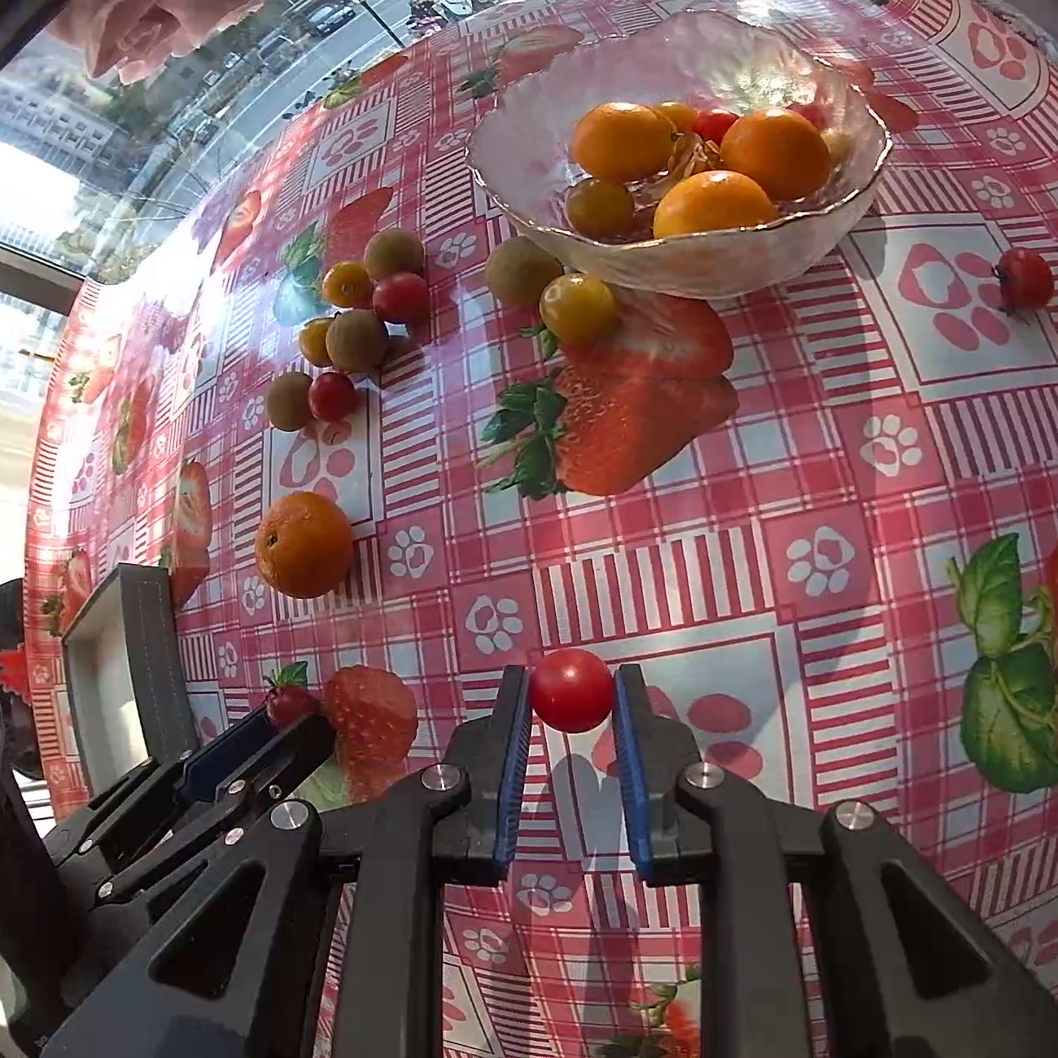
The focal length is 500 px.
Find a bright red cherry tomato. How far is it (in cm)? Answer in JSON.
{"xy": [571, 688], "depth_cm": 11.0}
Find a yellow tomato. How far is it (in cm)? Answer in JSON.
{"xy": [579, 308], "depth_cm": 13.8}
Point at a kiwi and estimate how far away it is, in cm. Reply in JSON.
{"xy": [522, 271], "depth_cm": 14.2}
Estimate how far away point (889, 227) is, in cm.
12.0
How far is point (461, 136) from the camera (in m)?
0.189
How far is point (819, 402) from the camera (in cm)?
12.7
